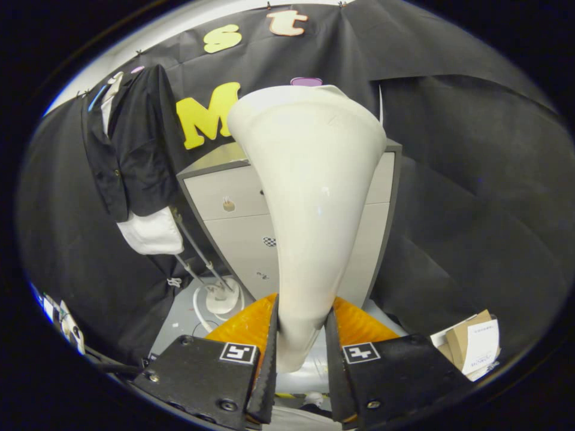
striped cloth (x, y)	Not found
